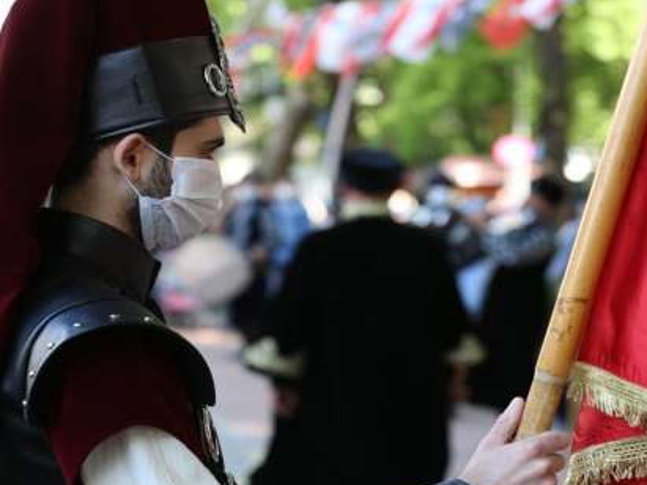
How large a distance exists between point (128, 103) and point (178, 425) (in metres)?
0.63

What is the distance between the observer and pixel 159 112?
4.45 m

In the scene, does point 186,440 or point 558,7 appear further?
point 558,7

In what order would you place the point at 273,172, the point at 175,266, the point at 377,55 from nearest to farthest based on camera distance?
1. the point at 377,55
2. the point at 175,266
3. the point at 273,172

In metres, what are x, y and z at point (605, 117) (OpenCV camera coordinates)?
(6.47, -2.87, 63.97)

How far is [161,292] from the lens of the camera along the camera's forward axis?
1506 inches

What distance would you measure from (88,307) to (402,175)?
9.19 meters

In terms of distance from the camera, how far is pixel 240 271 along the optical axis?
31091mm

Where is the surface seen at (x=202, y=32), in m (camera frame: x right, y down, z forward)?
(-0.20, -0.35, 4.70)

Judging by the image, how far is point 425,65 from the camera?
54.5 meters

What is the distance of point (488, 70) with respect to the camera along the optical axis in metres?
58.2

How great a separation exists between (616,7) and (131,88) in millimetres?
41201

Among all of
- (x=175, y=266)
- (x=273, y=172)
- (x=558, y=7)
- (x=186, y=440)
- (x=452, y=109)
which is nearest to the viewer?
(x=186, y=440)

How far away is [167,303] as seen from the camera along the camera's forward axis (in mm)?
37618

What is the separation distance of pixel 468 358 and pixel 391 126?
172 ft

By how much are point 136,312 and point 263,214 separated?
96.3ft

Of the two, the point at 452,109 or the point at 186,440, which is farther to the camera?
the point at 452,109

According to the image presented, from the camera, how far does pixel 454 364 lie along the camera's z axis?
1310 cm

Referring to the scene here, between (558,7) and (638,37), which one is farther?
(558,7)

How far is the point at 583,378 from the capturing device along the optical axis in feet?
15.7

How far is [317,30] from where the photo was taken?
28797 millimetres

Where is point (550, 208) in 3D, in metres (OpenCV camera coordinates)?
(1.80, -0.27, 22.11)

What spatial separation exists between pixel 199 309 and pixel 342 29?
11953mm
